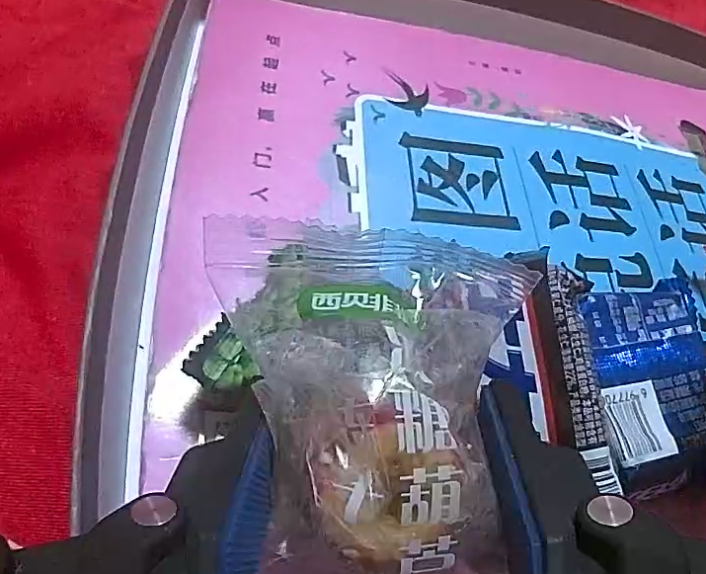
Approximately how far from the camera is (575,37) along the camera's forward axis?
251 millimetres

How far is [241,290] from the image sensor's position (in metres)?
0.104

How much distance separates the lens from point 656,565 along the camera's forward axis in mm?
64

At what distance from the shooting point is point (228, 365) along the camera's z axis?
13.2cm

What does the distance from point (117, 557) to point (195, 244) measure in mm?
107

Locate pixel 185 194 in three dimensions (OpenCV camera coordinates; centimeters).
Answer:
(-4.9, -2.6, 17.1)

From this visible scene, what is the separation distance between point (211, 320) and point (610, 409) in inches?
4.04

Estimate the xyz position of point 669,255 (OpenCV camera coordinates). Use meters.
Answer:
(0.117, -0.010, 0.204)

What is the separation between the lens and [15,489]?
0.118m

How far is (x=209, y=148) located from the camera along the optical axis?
0.593 feet

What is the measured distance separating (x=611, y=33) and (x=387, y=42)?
0.375 feet

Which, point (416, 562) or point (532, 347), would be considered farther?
point (532, 347)

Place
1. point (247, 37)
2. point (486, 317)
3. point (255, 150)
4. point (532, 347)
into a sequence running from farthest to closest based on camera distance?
point (247, 37) > point (255, 150) > point (532, 347) > point (486, 317)

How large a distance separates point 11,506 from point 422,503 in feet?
0.307

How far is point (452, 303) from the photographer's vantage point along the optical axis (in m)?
0.106

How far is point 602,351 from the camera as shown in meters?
0.145

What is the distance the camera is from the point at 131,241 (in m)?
0.146

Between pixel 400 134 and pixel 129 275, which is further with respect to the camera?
pixel 400 134

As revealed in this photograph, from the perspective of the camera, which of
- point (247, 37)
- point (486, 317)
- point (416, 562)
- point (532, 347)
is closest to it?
point (416, 562)

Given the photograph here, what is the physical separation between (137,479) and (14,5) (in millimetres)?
181

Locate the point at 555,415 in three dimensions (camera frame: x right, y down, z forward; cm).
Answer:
(4.3, 2.8, 12.5)

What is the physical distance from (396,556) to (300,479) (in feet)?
0.062

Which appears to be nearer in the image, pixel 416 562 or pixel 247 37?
pixel 416 562
